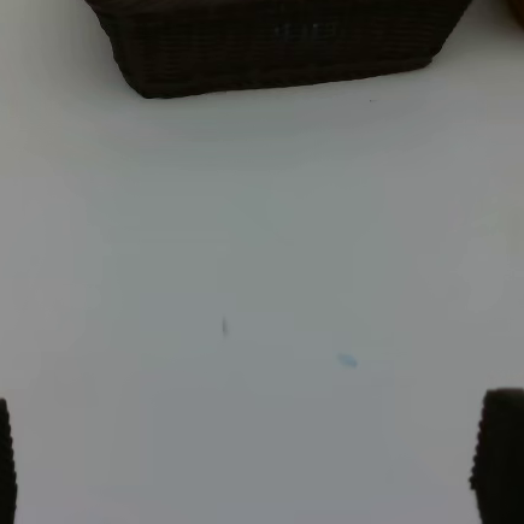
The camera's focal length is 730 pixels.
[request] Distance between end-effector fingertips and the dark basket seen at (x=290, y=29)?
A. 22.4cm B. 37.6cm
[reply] B
